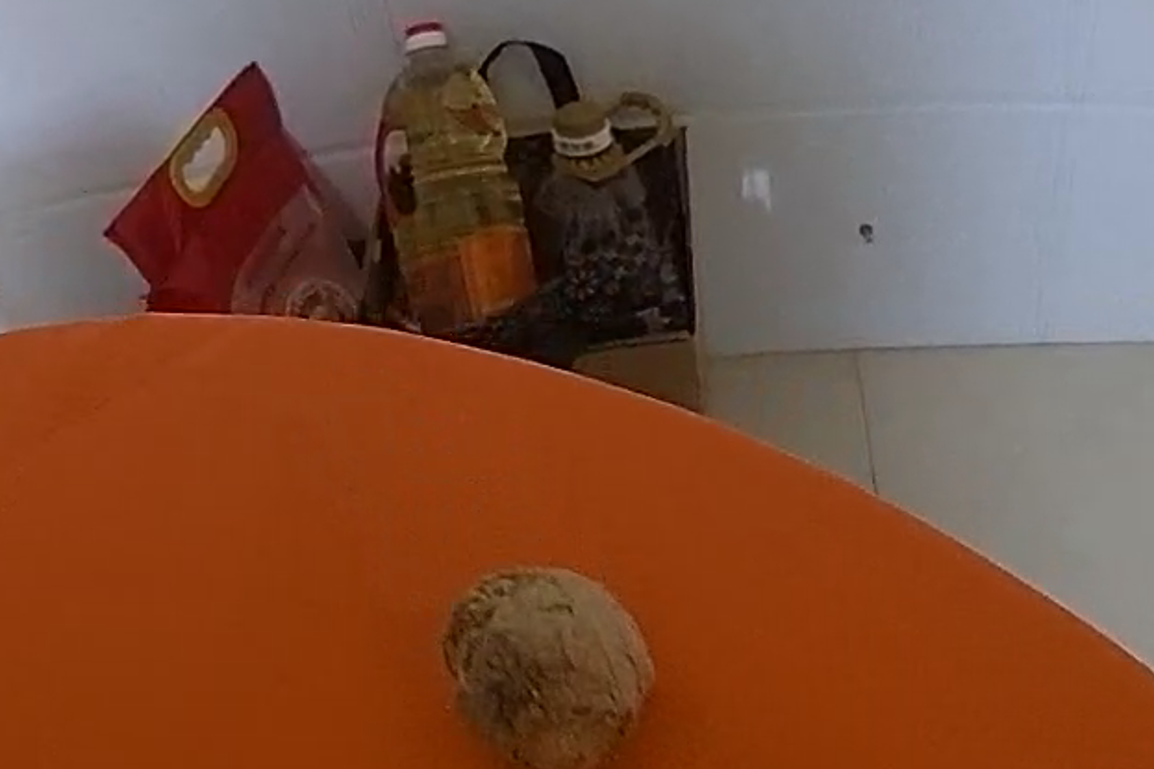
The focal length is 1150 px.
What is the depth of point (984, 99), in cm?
81.7
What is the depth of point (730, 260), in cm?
96.7
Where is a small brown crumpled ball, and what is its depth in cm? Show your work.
Position in the image: (549, 668)
Edges: (467, 592), (626, 738)
Size in the image = √((626 - 467)² + (738 - 592)²) = 216 px
Real size ≈ 2.4 cm
Depth = focal length · real size / size in the image = 1150 · 2.4 / 216 = 12.8 cm
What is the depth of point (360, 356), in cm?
17.8
